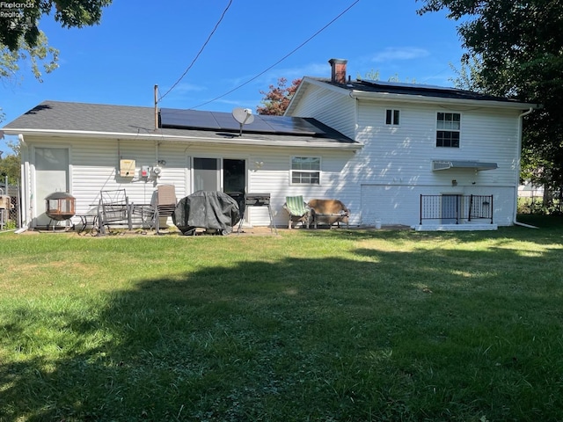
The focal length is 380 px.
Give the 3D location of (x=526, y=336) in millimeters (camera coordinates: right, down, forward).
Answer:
(1884, 964, 2961)

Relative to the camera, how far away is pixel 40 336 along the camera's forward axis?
2832mm

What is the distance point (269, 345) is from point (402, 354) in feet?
3.04

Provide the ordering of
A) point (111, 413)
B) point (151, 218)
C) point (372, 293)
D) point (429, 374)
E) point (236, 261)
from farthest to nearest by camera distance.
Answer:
point (151, 218)
point (236, 261)
point (372, 293)
point (429, 374)
point (111, 413)

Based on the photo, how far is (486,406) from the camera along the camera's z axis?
2.09 meters

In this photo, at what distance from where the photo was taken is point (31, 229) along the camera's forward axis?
9438mm

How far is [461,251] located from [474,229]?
4673mm

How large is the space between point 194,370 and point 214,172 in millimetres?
8833

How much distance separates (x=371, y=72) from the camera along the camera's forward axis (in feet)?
105

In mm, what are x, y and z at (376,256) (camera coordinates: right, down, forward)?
(1618, 768, 6527)

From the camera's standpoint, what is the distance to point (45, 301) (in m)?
3.59

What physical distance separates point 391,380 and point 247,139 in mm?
8932

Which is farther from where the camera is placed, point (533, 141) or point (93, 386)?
point (533, 141)

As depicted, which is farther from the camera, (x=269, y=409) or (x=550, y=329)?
(x=550, y=329)

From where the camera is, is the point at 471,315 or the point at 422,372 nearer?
the point at 422,372

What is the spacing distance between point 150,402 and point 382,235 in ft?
26.7

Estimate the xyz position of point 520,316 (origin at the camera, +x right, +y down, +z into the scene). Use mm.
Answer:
(2130, 945, 3434)

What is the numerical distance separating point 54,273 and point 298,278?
120 inches

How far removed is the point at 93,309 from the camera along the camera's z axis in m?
3.39

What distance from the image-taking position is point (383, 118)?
12117mm

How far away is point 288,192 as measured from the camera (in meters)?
11.5

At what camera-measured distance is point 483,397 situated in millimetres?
2145

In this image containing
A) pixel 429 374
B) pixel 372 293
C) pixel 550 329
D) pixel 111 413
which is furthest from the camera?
pixel 372 293
